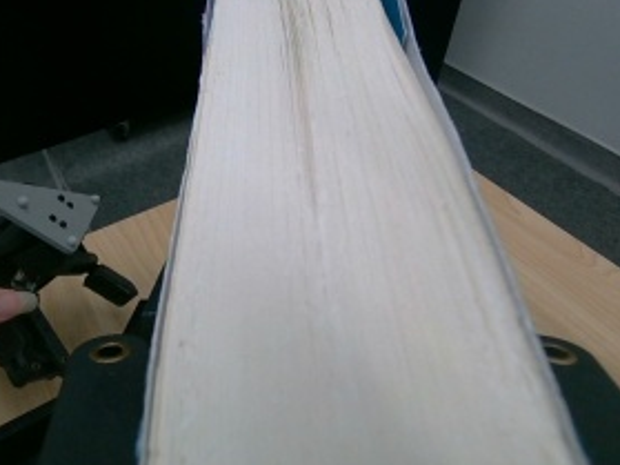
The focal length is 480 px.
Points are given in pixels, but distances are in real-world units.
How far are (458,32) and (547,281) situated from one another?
1.49 meters

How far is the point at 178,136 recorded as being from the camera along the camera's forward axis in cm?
161.3

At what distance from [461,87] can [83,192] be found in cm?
134.0

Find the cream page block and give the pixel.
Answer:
(345,250)

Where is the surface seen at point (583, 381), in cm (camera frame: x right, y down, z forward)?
(3.8, 2.1, 7.2)

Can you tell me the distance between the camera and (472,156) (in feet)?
5.13

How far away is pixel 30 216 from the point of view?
268 mm

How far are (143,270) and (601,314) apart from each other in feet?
1.32

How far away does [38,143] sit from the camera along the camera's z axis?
4.470 ft

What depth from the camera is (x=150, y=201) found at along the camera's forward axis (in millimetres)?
1369

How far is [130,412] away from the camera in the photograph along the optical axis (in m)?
0.06

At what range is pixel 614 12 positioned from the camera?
131.9 cm

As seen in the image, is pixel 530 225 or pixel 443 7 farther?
pixel 443 7

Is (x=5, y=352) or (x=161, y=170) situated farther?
(x=161, y=170)

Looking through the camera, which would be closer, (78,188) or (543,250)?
(543,250)

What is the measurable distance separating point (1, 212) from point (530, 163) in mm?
1545

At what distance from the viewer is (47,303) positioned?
1.361 ft

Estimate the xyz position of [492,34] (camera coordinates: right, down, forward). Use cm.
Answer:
(57.7, -63.3, 161.7)
